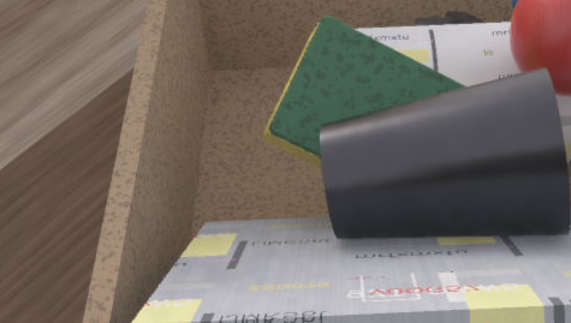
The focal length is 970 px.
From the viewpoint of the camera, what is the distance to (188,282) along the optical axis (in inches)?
13.96

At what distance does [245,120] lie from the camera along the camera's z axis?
59.4cm

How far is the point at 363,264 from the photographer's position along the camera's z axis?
0.37m

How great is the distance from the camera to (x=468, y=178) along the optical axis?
372 millimetres

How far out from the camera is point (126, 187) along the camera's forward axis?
394mm

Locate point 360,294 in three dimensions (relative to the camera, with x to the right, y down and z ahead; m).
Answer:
(0.025, 0.045, 0.324)

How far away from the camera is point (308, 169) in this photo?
560 mm

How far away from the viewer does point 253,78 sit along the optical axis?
623 mm

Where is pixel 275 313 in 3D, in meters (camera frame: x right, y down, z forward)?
(-0.003, 0.048, 0.307)

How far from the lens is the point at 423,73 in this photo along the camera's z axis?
1.465 ft

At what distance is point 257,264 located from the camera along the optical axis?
1.235ft

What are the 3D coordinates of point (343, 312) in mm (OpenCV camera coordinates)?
(18, 48, 304)
